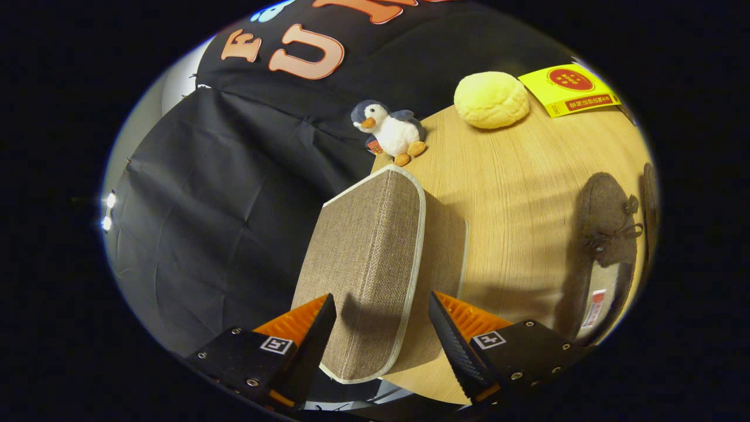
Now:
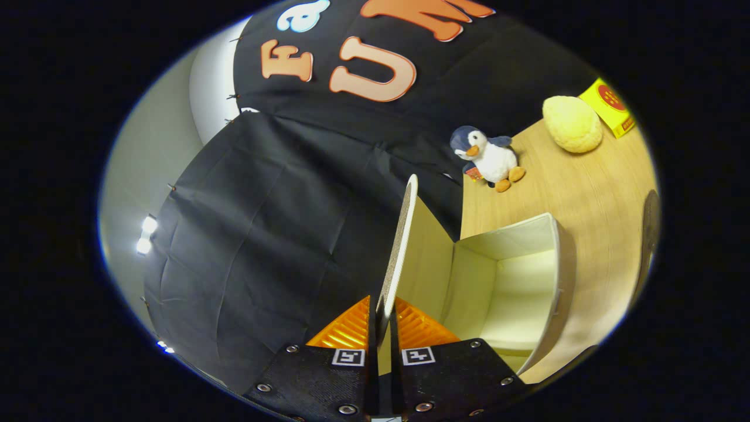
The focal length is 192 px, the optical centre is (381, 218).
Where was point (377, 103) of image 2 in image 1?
[307, 80]
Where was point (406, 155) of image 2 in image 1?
[332, 130]
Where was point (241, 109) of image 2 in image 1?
[198, 85]
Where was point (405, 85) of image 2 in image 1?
[333, 65]
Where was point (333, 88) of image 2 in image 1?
[271, 67]
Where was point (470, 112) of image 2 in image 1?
[394, 90]
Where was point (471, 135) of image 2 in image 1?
[369, 107]
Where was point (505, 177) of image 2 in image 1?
[404, 151]
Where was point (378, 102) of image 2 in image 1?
[309, 79]
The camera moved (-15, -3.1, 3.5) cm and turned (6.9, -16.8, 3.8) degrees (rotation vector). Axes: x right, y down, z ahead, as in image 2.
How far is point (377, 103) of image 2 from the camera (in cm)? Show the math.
Same point in image 1: (307, 80)
Lens distortion: too large to triangulate
Estimated depth ≈ 68.5 cm
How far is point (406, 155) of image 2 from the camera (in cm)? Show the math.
Same point in image 1: (332, 130)
Lens distortion: too large to triangulate
Estimated depth ≈ 93.4 cm
